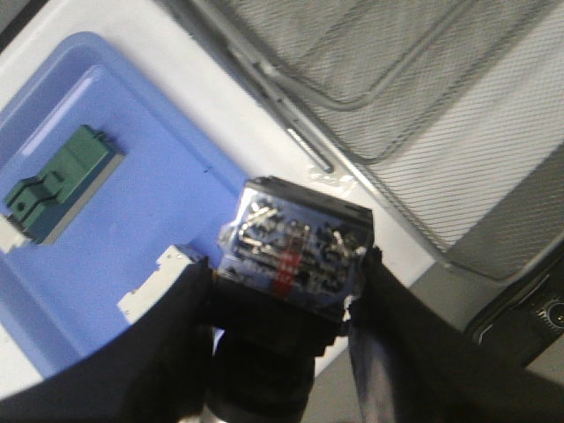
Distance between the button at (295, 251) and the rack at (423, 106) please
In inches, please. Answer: Looks like 12.7 in.
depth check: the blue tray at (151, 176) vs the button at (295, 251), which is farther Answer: Looks like the blue tray.
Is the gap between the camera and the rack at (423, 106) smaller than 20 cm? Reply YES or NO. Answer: NO.
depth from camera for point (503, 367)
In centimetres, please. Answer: Estimated at 6.9 cm.
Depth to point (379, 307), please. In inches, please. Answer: About 3.7 in from the camera.
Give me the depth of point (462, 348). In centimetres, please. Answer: About 7.4 cm from the camera.
